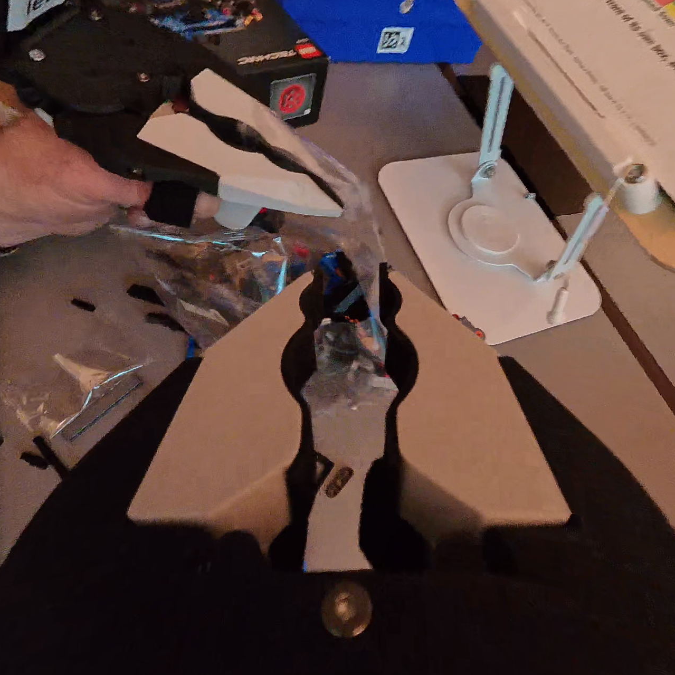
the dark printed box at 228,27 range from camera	39.1 centimeters
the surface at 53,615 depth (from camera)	5.5 centimeters
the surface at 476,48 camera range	55.0 centimeters
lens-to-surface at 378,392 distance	32.0 centimeters
